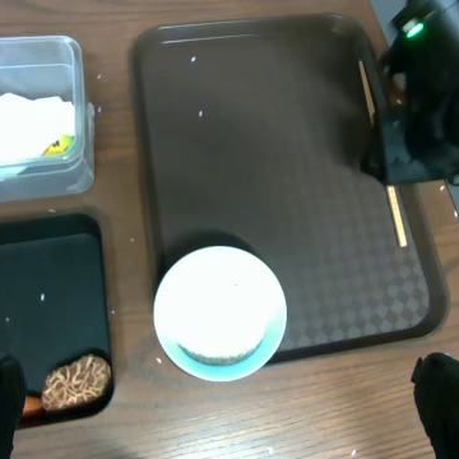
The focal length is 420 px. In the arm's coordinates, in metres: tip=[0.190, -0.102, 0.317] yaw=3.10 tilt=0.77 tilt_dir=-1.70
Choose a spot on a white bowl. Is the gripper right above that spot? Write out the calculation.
White bowl: pixel (221, 276)
Going straight down, the gripper lands at: (191, 367)
Error right in the picture ≈ 0.026 m
Error up in the picture ≈ 0.085 m
Picture right, in the arm's axes = (cos(yaw), sin(yaw)) = (cos(3.10), sin(3.10)) = (-0.999, 0.042)
Picture up, in the arm's axes = (-sin(yaw), cos(yaw)) = (-0.042, -0.999)
Move = error right * picture right + error up * picture up = 0.026 * (-0.999, 0.042) + 0.085 * (-0.042, -0.999) = (-0.030, -0.084) m
Goal = tip + move = (0.190, -0.102) + (-0.030, -0.084) = (0.160, -0.186) m
Distance to move = sqrt((-0.030)^2 + (-0.084)^2) = 0.089 m
Lined up (within 0.02 m)? 0.089 >= 0.02, so no
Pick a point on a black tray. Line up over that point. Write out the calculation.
Black tray: pixel (251, 101)
Going straight down, the gripper lands at: (191, 367)
Error right in the picture ≈ 0.063 m
Error up in the picture ≈ 0.302 m
Picture right, in the arm's axes = (cos(yaw), sin(yaw)) = (cos(3.10), sin(3.10)) = (-0.999, 0.042)
Picture up, in the arm's axes = (-sin(yaw), cos(yaw)) = (-0.042, -0.999)
Move = error right * picture right + error up * picture up = 0.063 * (-0.999, 0.042) + 0.302 * (-0.042, -0.999) = (-0.076, -0.299) m
Goal = tip + move = (0.190, -0.102) + (-0.076, -0.299) = (0.114, -0.401) m
Distance to move = sqrt((-0.076)^2 + (-0.299)^2) = 0.309 m
Already lined up (within 0.02 m)? 0.309 >= 0.02, so no
